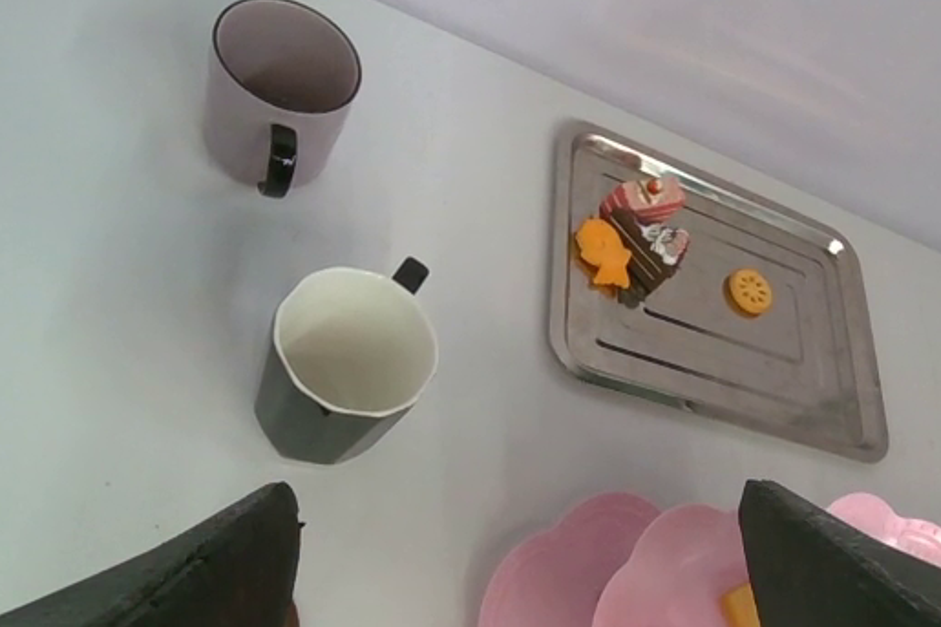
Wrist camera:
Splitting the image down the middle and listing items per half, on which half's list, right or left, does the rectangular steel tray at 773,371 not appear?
left
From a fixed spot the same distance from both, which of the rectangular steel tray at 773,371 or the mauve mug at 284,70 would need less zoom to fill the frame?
the rectangular steel tray
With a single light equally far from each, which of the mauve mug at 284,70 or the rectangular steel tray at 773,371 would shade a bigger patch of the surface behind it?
the rectangular steel tray
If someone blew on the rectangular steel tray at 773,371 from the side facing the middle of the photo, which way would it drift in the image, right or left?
right
